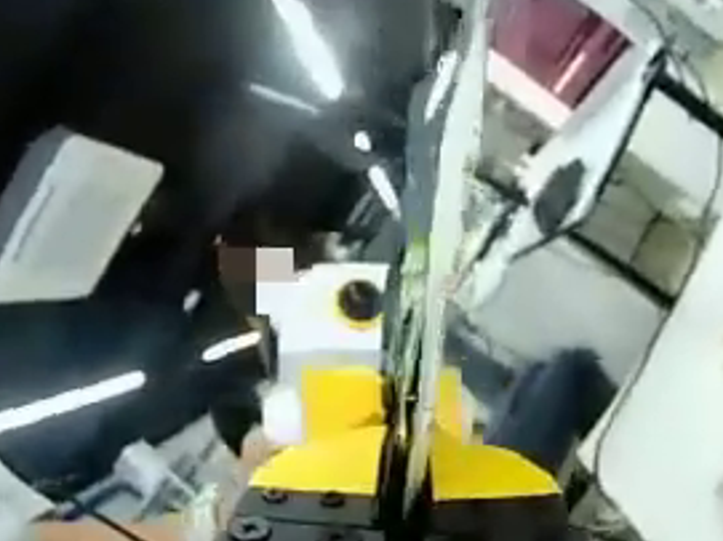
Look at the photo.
<question>So how far away from us is the surface at (142, 193) in this picture?
1: 5.37 metres 2: 3.00 metres 3: 1.68 metres 4: 0.94 metres</question>
<answer>2</answer>
<question>Need the closer of the surface at (204, 134) and the surface at (308, 526) to the camera.
1: the surface at (308, 526) 2: the surface at (204, 134)</question>
<answer>1</answer>
<question>In the actual world, the surface at (204, 134) is how far from the surface at (252, 139)?
1: 0.37 metres 2: 0.54 metres</question>
<answer>2</answer>
<question>The surface at (161, 241) and the surface at (636, 209): which one is nearer to the camera?
1: the surface at (636, 209) 2: the surface at (161, 241)</question>
<answer>1</answer>
<question>Find the distance between the surface at (308, 526) and the surface at (241, 169).
1: 2.51 metres 2: 11.35 metres 3: 4.15 metres 4: 6.87 metres</question>
<answer>3</answer>
<question>In this picture, how far from the camera is the surface at (241, 169)?
1: 4.07 metres 2: 8.58 metres</question>
<answer>1</answer>
